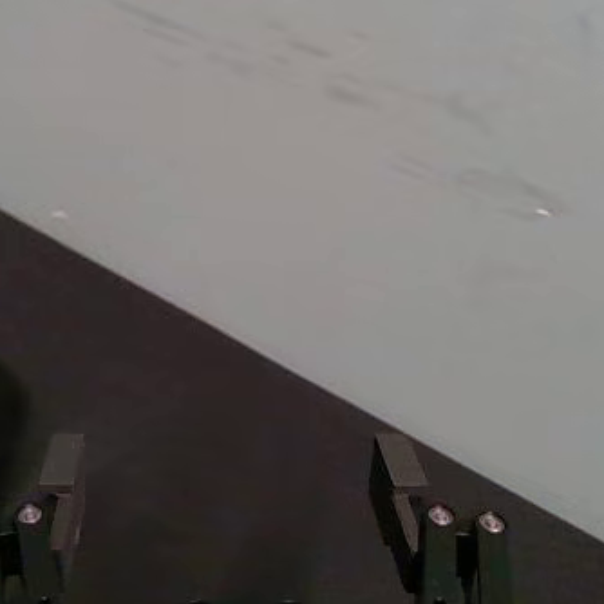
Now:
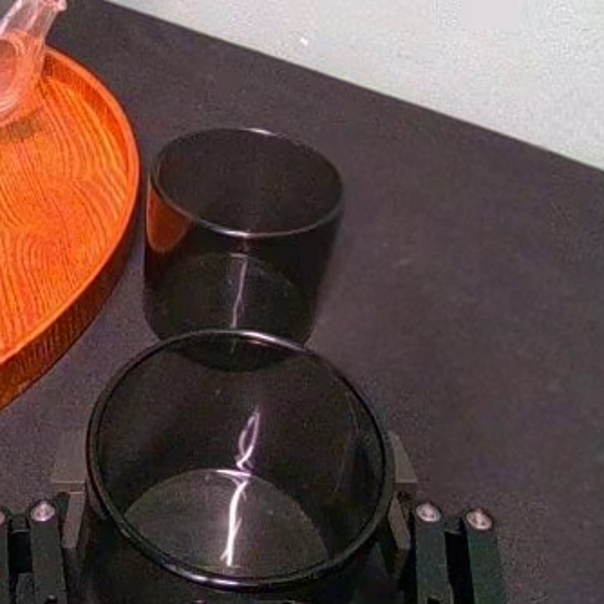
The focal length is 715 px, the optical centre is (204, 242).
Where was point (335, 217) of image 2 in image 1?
[14, 452]
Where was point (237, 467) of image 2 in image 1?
out of view
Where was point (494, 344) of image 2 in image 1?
[161, 558]
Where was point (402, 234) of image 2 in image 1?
[104, 434]
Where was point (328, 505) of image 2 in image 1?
out of view
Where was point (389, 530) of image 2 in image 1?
out of view
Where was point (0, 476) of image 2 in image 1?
out of view
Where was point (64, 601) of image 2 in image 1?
on the gripper
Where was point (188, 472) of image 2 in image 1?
out of view
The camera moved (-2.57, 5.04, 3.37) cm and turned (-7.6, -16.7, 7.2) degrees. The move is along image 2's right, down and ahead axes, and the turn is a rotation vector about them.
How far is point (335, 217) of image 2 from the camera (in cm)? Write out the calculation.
Same point in image 1: (14, 452)
Lens distortion: small
Without the rotation = (14, 452) rotated by (7.6, 16.7, -7.2) degrees = (249, 356)
Shift in y = 356 - 217 = 139 px
Pixels from centre = 356 - 242 = 114 px
Depth = (focal length · move down - pixels from centre · move ahead) / shift = (715 · 5.04 - 114 · 3.37) / 139 = (3603.6 - 384.18) / 139 = 3219.42 / 139 = 23.2 cm
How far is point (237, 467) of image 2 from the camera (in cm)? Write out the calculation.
Same point in image 1: out of view, so can't triangulate
Depth by eye ≈ 20.0 cm
